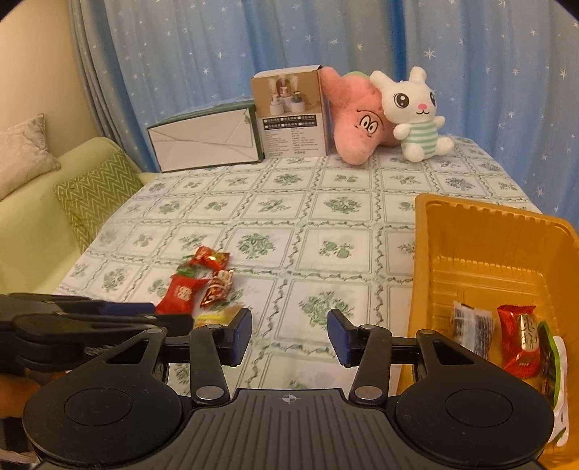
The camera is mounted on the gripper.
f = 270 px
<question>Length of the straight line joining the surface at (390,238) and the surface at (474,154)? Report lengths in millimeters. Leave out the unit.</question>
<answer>388</answer>
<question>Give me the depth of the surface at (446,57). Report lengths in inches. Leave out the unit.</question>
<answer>17.6</answer>
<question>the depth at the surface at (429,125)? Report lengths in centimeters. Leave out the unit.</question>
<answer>42.1</answer>
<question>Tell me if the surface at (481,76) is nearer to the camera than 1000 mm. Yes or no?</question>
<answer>Yes</answer>
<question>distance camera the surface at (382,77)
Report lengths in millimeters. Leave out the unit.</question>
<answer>414</answer>
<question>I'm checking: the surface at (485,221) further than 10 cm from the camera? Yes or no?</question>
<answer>Yes</answer>
